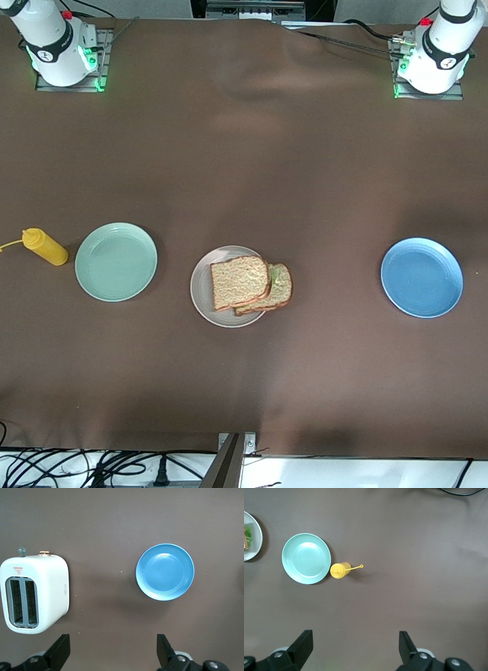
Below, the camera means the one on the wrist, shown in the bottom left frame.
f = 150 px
Along the line the hand is pointing, how far ahead of the fingertips does the white toaster at (34, 594) lie?
(A) 53.0 centimetres (B) 27.0 centimetres
B
is the gripper right of the white toaster at (34, 594)
(A) No (B) Yes
B
